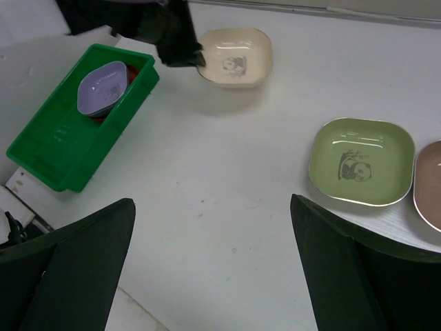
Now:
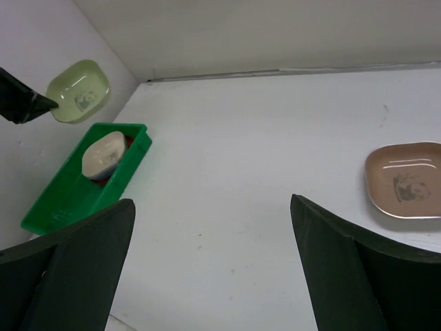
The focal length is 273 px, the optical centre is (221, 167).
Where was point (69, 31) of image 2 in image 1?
out of view
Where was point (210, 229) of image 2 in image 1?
[215, 197]
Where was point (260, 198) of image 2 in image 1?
[278, 172]
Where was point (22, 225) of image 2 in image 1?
[8, 155]
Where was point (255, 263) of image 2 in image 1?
[262, 246]
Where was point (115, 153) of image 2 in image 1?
[116, 88]
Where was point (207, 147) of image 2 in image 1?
[223, 96]
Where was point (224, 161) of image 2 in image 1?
[242, 117]
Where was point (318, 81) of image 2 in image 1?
[375, 33]
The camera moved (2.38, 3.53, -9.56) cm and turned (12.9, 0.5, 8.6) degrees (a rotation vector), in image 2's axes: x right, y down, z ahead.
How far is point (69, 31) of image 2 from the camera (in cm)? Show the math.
Same point in image 1: out of view, so can't triangulate
Depth ≈ 85.8 cm
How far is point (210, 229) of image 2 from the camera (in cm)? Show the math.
Same point in image 1: (215, 197)
Lens distortion: small
With the camera's turn undone = (215, 197) rotated by (-12.9, -0.5, -8.6) degrees = (222, 262)
Parallax in y = 262 - 229 = 33 px
Pixels from centre = 262 - 167 = 95 px
Depth = (focal length × move down - pixels from centre × move ahead) / parallax = (273 × 3.53 - 95 × (-9.56)) / 33 = (963.69 - (-908.2)) / 33 = 1871.89 / 33 = 56.7 cm
